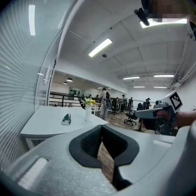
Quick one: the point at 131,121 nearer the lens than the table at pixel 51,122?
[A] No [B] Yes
A
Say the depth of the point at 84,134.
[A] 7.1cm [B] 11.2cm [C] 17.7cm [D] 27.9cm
A
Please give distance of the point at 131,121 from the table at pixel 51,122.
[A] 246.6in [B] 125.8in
B
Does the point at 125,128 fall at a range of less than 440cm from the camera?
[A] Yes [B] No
A
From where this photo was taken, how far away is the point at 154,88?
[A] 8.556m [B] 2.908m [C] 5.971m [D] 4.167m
D
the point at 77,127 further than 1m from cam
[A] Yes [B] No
B
